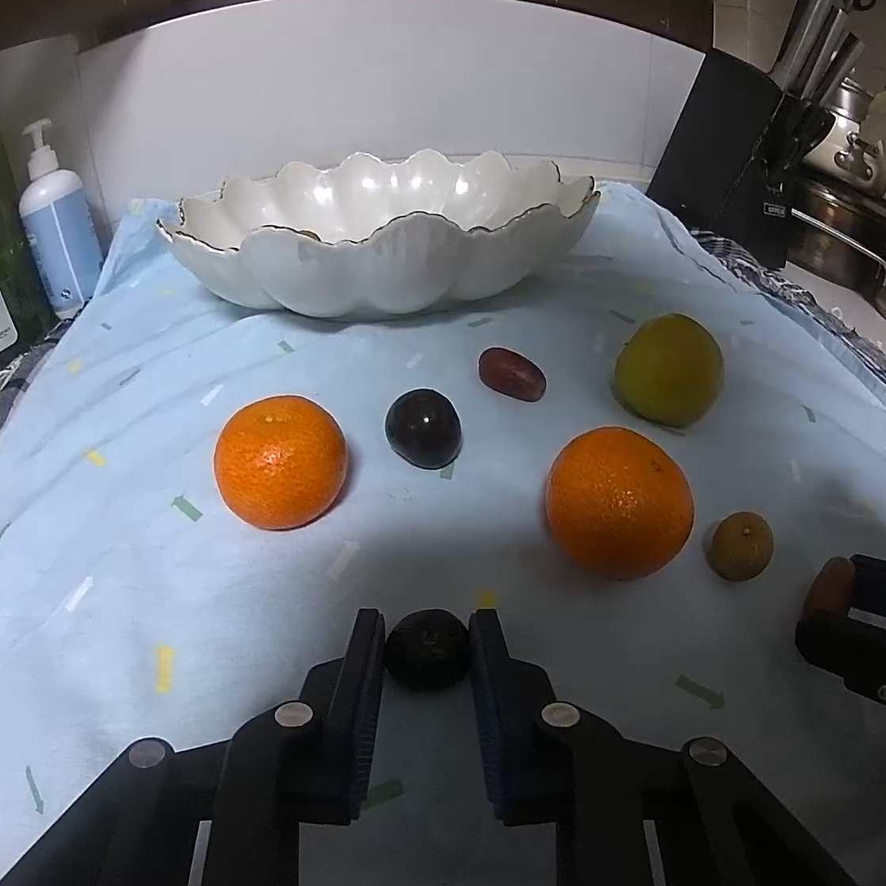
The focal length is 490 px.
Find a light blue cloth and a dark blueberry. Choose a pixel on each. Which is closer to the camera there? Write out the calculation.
Light blue cloth: at (80, 566), depth ~ 14.4 cm
Dark blueberry: at (424, 430), depth ~ 16.7 cm
Depths: 14.4 < 16.7
Answer: light blue cloth
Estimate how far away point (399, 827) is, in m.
0.10
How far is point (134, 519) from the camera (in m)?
0.16
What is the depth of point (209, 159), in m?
0.33
